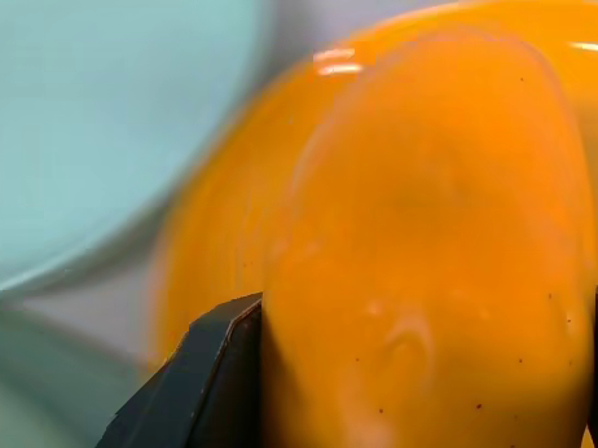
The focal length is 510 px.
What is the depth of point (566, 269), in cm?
7.6
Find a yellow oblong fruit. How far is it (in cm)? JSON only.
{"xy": [429, 295], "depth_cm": 7.1}
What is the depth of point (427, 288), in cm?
7.1
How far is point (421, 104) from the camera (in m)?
0.081
